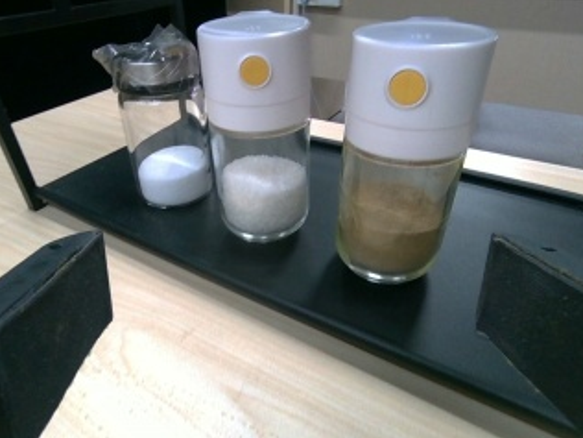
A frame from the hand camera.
Input: Going by depth from the camera, is point (292, 65) the nearer one relative to point (550, 233)?
Output: Yes.
Input: Who is nearer to the camera, point (519, 407) or point (246, 257)?
Output: Point (519, 407).
Input: How far does the camera sit from point (115, 102)?
Output: 526 millimetres.
Input: How far into the scene is point (545, 285), counting from the camera?
Output: 80 millimetres.
Input: Not the pixel distance, the real one: how far is the wrapped lid near (157, 71) from point (550, 233)?
Output: 275 millimetres.
Input: From where the camera sits, does point (414, 183) lie nearer than the wrapped lid near (157, 71)?
Output: Yes.
Input: Taking depth into account, what's the distance between point (545, 285) and point (519, 407)?
Output: 123 millimetres.
Input: Not the pixel distance, the real one: how far is point (292, 65) from point (115, 102)?
Output: 414 millimetres.
